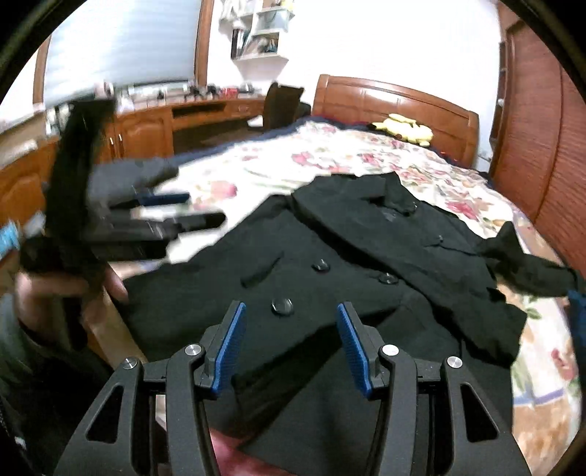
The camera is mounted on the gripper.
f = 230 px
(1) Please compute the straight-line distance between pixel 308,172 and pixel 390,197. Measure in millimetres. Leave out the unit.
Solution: 273
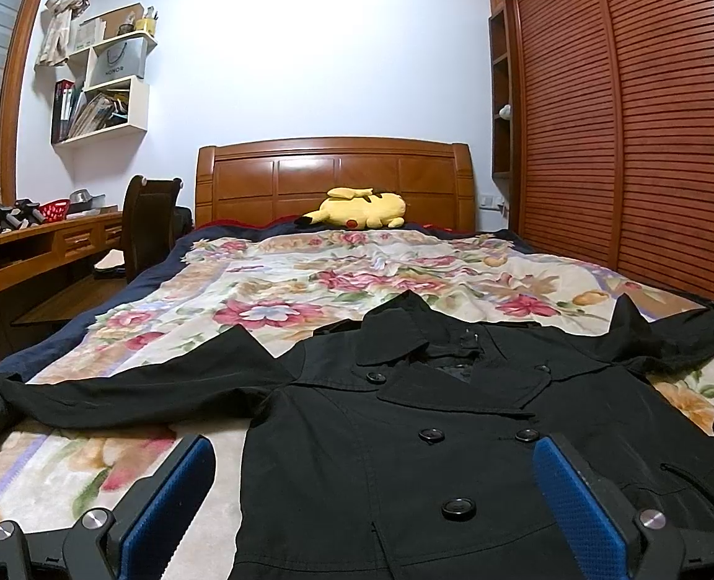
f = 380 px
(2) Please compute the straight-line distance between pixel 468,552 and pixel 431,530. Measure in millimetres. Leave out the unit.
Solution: 32
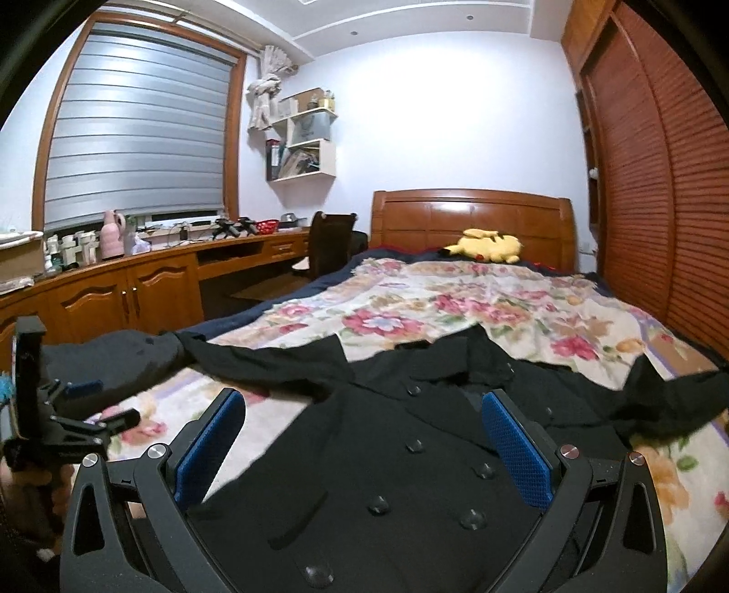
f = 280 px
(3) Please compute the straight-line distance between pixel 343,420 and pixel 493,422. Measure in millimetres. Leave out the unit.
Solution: 209
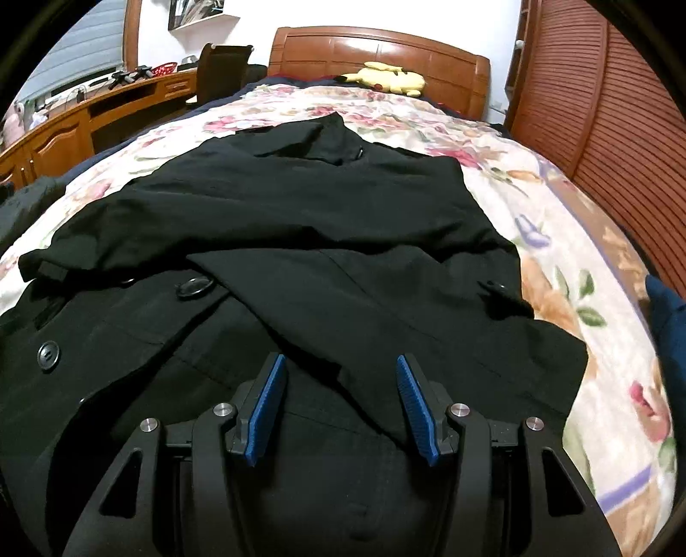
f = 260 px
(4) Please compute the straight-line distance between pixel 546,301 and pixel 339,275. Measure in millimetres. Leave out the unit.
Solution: 226
